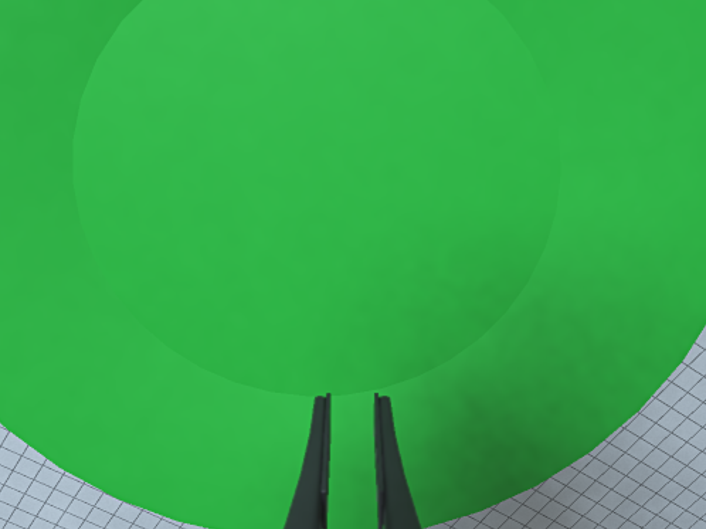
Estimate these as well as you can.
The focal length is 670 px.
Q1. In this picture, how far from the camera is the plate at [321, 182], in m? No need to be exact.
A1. ~0.21 metres.

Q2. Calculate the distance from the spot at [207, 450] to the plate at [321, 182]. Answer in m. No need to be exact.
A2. ~0.11 metres.

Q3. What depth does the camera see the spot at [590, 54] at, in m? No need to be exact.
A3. ~0.19 metres.

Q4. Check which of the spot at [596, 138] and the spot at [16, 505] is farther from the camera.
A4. The spot at [16, 505].

